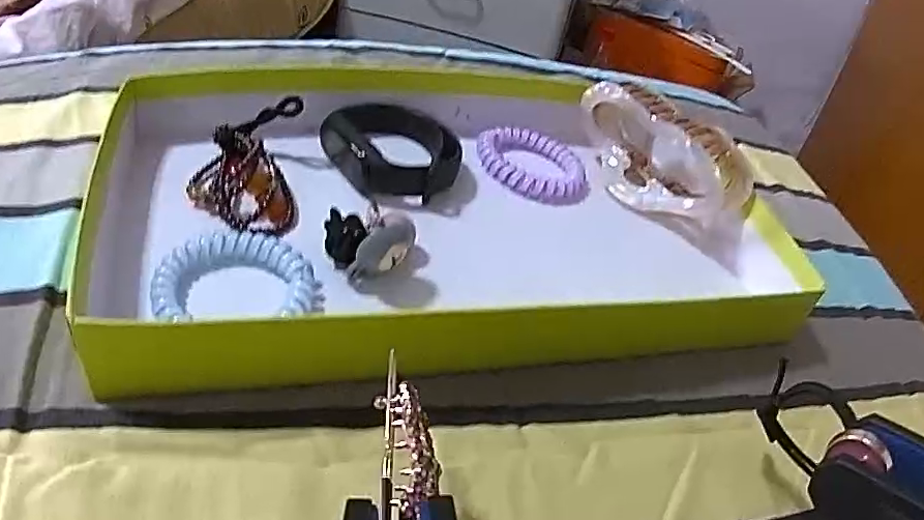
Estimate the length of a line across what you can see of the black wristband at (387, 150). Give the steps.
True span ≈ 5.9 cm
Opposite edges: (322, 146), (461, 156)
Span in pixels = √((461 - 322)² + (156 - 146)²) = 139 px
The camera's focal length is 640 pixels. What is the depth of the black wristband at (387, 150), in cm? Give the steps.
Depth = focal length · true span / span in pixels = 640 · 5.9 / 139 = 27.2 cm
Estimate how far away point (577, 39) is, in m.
1.065
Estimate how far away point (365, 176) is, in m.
0.243
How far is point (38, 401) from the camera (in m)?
0.172
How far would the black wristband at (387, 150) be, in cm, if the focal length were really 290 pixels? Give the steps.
Depth = focal length · true span / span in pixels = 290 · 5.9 / 139 = 12.3 cm
